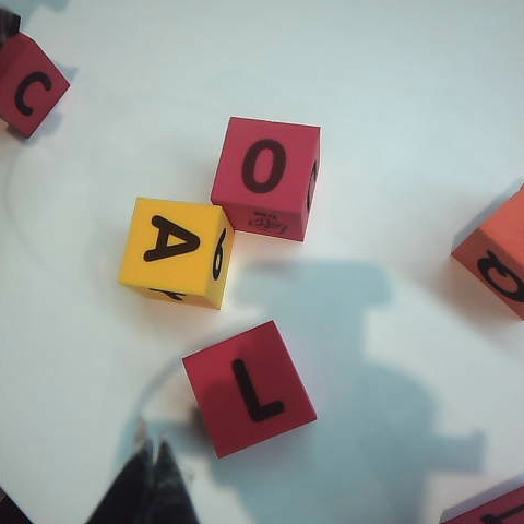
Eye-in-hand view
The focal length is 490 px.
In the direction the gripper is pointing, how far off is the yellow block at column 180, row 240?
0.171 m.

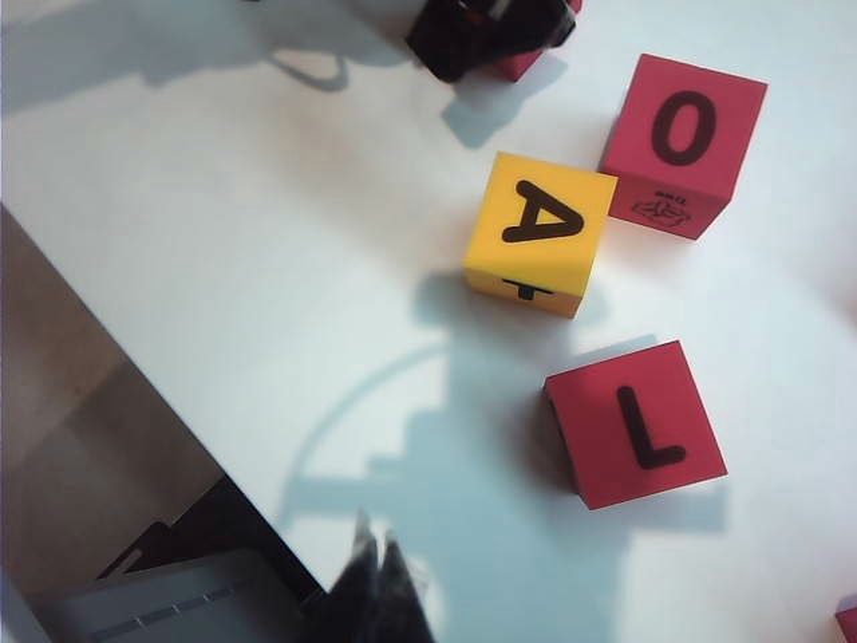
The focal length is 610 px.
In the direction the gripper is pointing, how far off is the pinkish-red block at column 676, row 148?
0.178 m.

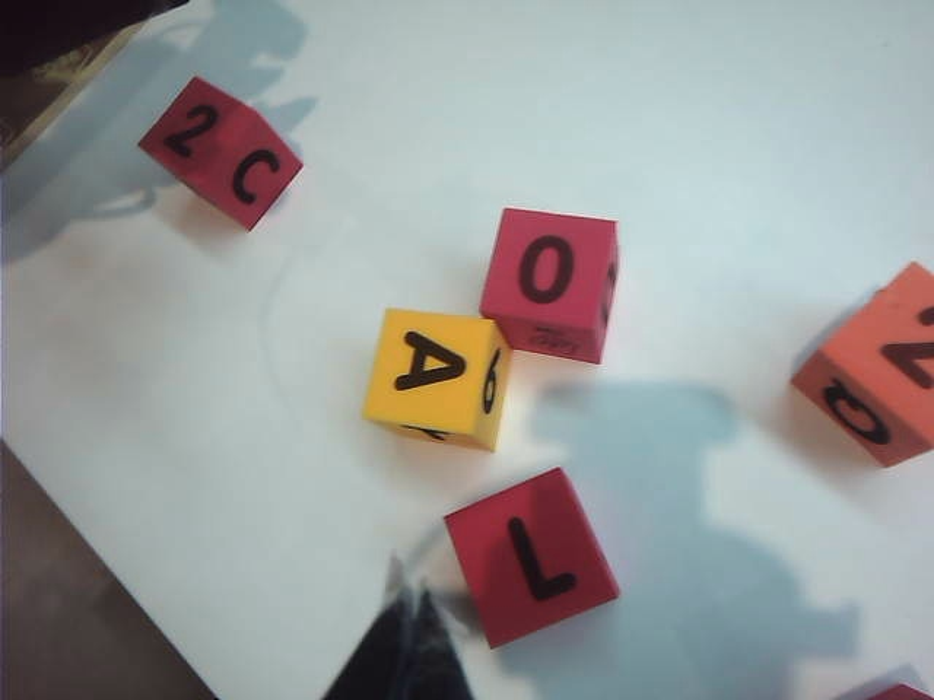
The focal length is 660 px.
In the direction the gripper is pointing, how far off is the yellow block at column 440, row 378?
0.167 m.

